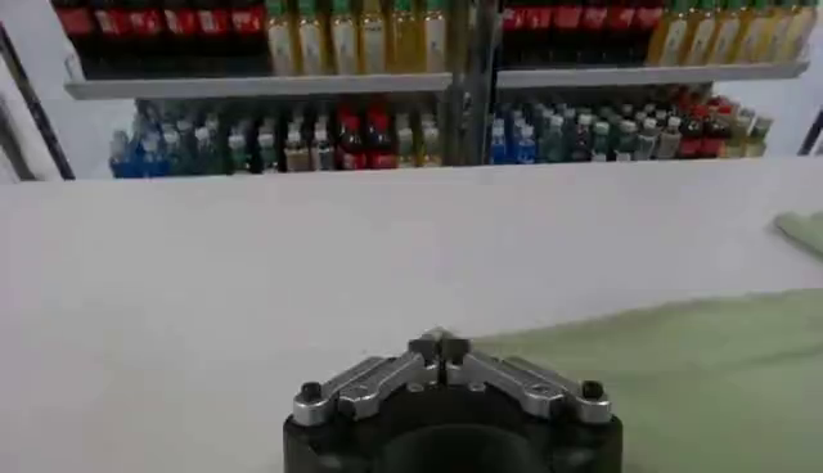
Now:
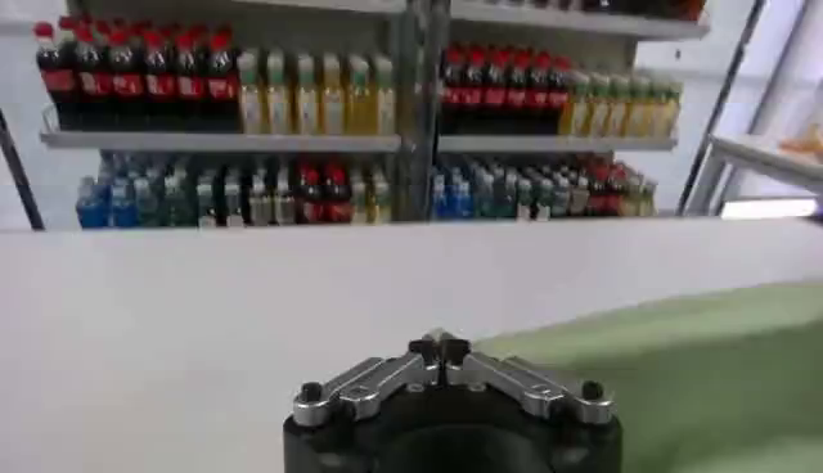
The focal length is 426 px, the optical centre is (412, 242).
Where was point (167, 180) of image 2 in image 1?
[198, 131]
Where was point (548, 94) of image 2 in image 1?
[637, 10]
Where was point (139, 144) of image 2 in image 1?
[165, 92]
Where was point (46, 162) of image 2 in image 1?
[90, 118]
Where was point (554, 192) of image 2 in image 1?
[638, 135]
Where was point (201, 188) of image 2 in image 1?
[233, 139]
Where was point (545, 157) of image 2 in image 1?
[628, 92]
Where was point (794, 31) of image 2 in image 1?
out of view
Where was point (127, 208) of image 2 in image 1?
[159, 163]
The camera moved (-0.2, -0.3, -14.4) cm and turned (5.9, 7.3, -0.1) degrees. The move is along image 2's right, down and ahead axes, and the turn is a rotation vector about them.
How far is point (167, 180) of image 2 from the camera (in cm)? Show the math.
Same point in image 1: (198, 131)
Lens distortion: small
Corrected for the turn = (198, 131) rotated by (-5.9, -7.3, 0.1) degrees = (131, 170)
Parallax in x = 131 − 167 = -36 px
Pixels from centre = 131 − 412 = -281 px
Depth = (focal length × move right − pixels from centre × move ahead) ÷ parallax = (426 × (-0.2) − (-281) × (-14.4)) ÷ (-36) = (-85.2 − 4046.4) ÷ (-36) = -4131.6 ÷ (-36) = 114.8 cm
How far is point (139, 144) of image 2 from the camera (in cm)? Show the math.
Same point in image 1: (165, 92)
Lens distortion: small
Corrected for the turn = (165, 92) rotated by (-5.9, -7.3, 0.1) degrees = (96, 129)
Parallax in x = 96 − 139 = -43 px
Pixels from centre = 96 − 412 = -316 px
Depth = (focal length × move right − pixels from centre × move ahead) ÷ parallax = (426 × (-0.2) − (-316) × (-14.4)) ÷ (-43) = (-85.2 − 4550.4) ÷ (-43) = -4635.6 ÷ (-43) = 107.8 cm
